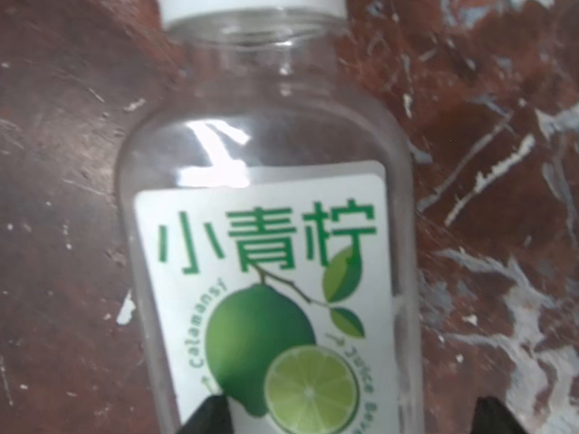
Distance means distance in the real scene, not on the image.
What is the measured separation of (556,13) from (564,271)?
7.4cm

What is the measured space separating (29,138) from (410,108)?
0.115 meters

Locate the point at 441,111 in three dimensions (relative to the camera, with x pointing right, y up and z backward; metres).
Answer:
(0.045, 0.029, -0.113)

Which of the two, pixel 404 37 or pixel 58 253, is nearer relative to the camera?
pixel 404 37

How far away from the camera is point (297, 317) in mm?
91

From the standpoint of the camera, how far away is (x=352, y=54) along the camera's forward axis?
4.45 inches

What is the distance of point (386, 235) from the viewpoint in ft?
0.270

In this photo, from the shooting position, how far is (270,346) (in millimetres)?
94

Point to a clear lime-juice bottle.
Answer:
(271, 131)

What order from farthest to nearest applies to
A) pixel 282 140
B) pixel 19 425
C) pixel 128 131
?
1. pixel 19 425
2. pixel 128 131
3. pixel 282 140

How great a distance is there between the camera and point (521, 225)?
0.390ft

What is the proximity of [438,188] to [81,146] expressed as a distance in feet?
0.359

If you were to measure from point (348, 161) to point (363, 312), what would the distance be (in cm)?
3.1

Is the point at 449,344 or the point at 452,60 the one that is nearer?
the point at 452,60

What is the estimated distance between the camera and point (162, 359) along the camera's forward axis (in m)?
0.100

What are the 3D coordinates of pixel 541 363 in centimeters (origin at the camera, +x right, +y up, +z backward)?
(8.5, -4.6, -13.1)

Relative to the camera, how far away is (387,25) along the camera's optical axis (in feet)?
0.358

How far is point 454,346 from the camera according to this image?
13.4 cm
